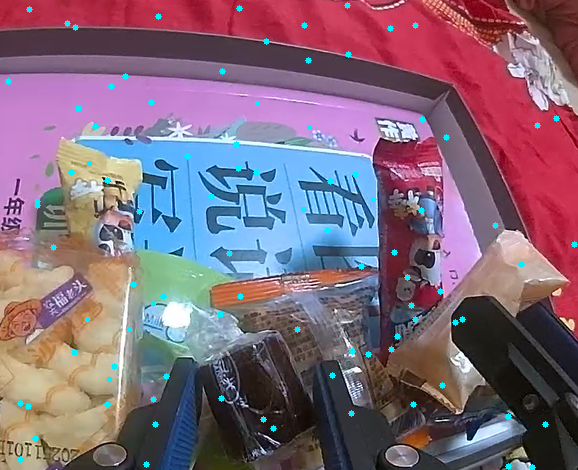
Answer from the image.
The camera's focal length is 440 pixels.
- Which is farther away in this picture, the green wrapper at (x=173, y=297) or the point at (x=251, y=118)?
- The point at (x=251, y=118).
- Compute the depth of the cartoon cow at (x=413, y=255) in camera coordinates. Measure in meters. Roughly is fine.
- 0.16 meters.
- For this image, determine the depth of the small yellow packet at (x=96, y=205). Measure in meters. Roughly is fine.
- 0.14 meters.
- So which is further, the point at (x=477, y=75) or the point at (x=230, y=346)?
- The point at (x=477, y=75).
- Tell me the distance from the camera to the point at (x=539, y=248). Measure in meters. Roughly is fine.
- 0.27 meters.
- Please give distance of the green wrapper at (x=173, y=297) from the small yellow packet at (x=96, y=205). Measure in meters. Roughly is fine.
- 0.04 meters.
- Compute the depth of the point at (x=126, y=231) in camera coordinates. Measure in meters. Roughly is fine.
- 0.15 meters.
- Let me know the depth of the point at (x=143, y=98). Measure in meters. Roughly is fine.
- 0.22 meters.
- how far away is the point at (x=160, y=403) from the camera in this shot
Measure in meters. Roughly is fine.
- 0.09 meters.
